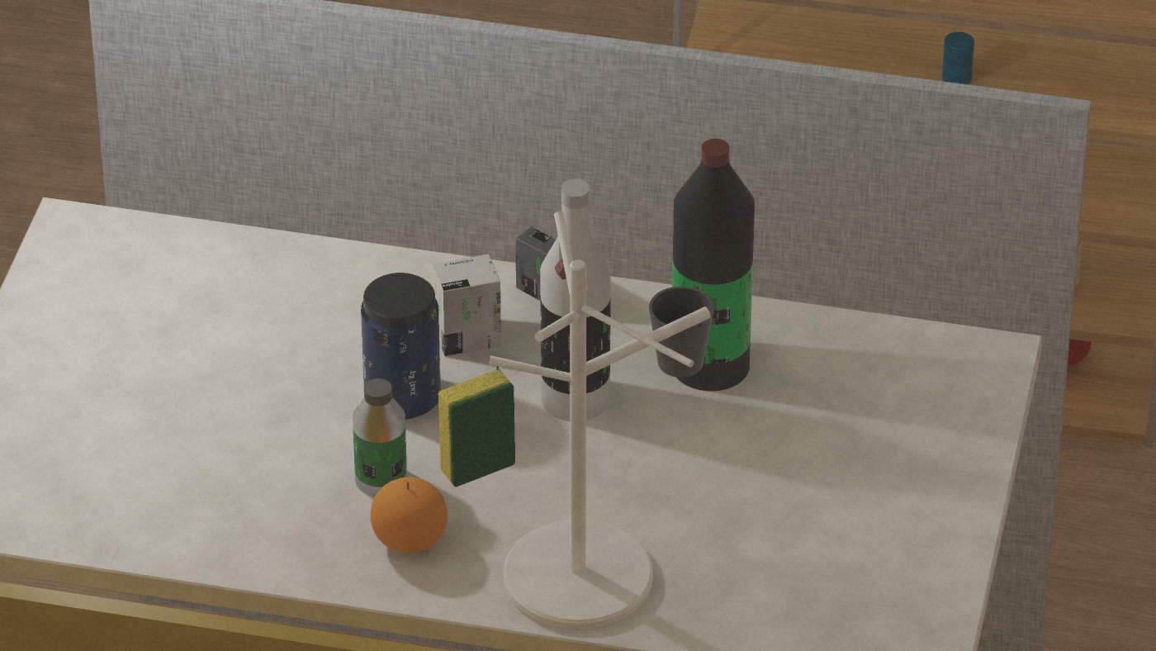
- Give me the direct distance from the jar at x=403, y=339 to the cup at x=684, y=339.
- 0.38 m
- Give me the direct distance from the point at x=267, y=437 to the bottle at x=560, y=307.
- 0.36 m
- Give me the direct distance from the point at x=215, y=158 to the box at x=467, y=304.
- 0.61 m
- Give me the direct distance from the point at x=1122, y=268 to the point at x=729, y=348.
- 1.40 m
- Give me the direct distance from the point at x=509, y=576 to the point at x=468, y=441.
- 0.22 m
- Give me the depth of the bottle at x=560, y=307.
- It's about 5.21 m away.
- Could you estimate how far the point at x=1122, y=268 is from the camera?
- I'd say 6.59 m.
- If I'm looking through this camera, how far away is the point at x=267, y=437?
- Close to 5.30 m.
